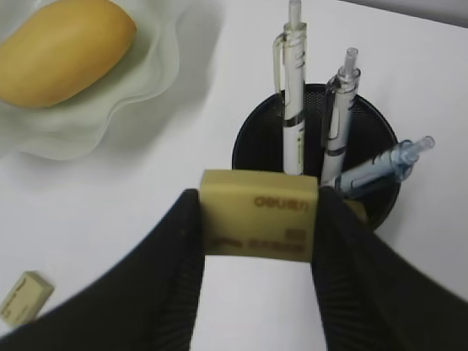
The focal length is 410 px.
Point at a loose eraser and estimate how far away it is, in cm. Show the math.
Pixel: (24, 298)
Opposite edges: (11, 291), (39, 310)
Size in pixels = √((39 − 11)² + (310 − 291)²) = 34 px
True size ≈ 2.4 cm
Distance = focal length × true size ÷ size in pixels = 410 × 2.4 ÷ 34 = 28.9 cm
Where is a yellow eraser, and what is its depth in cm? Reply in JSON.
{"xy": [257, 217], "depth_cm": 10.7}
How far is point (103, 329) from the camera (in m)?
0.060
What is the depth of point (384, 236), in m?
0.282
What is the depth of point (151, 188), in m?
0.307
